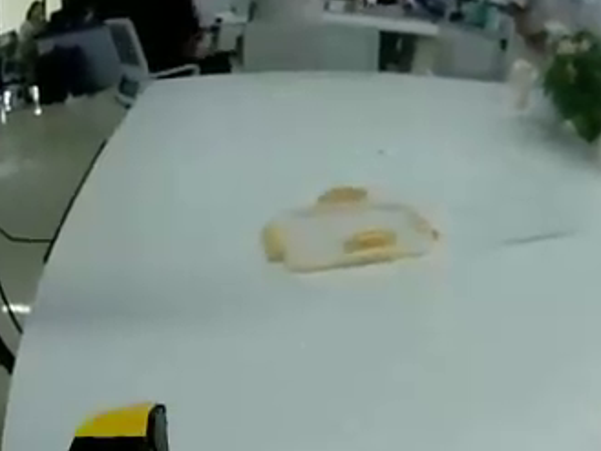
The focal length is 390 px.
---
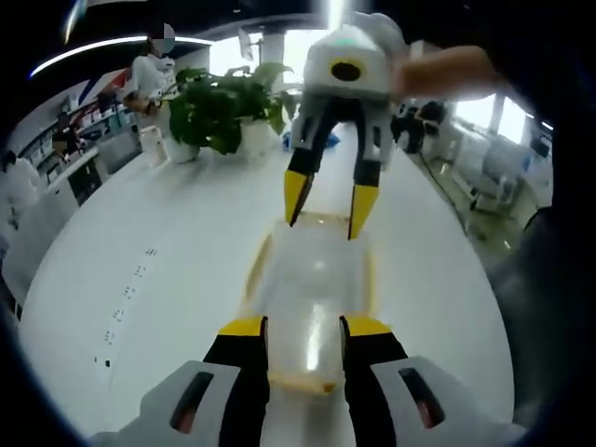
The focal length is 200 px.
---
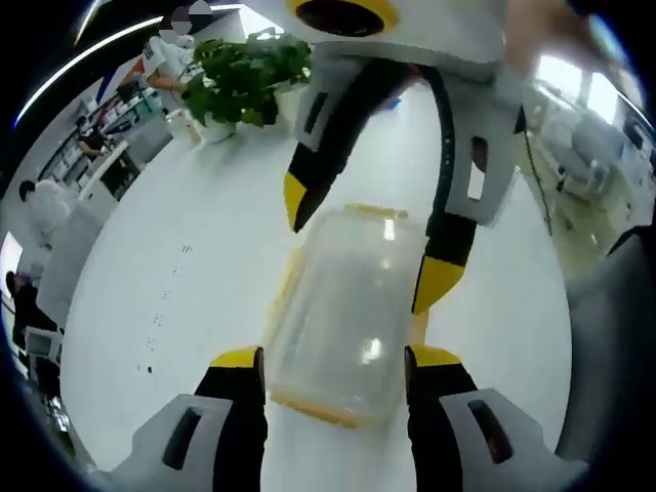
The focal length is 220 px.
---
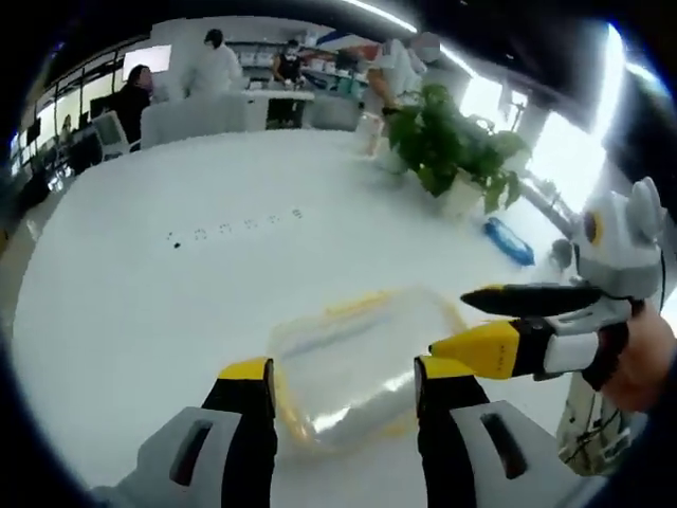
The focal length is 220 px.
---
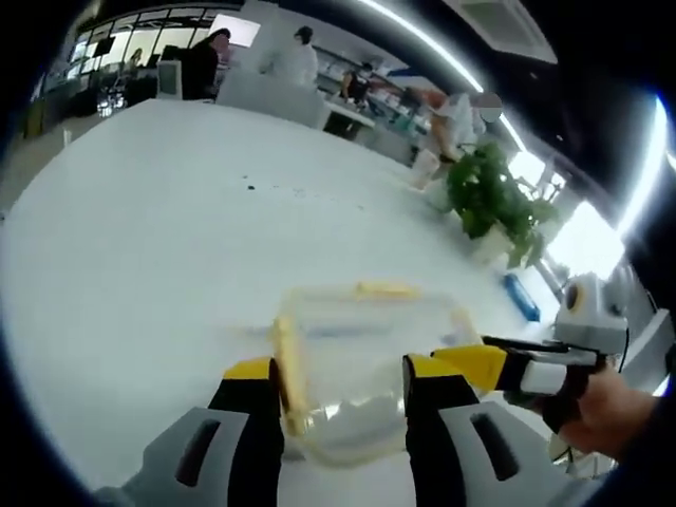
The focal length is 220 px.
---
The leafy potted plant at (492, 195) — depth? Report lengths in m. 0.447
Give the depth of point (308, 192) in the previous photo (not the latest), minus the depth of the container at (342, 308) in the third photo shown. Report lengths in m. 0.220
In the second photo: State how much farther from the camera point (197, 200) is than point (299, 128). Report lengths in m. 0.202
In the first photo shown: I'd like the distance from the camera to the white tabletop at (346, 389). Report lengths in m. 0.293
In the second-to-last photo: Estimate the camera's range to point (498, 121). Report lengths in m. 1.364
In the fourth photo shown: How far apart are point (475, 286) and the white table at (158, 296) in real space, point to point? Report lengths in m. 0.489
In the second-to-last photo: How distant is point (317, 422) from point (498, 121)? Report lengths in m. 2.257
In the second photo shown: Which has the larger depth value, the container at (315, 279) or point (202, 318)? container at (315, 279)
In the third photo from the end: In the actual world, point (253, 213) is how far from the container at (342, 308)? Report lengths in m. 0.199
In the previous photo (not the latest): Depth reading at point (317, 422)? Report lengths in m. 0.162
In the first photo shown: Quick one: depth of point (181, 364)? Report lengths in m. 0.314
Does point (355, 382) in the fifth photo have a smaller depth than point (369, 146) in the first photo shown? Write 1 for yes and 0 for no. 1
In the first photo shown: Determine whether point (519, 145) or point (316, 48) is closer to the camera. point (519, 145)
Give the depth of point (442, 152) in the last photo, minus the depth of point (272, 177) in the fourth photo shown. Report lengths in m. 0.729
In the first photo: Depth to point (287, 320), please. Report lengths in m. 0.356
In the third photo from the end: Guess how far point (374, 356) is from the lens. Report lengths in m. 0.192
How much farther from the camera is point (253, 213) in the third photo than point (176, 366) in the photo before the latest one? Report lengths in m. 0.162
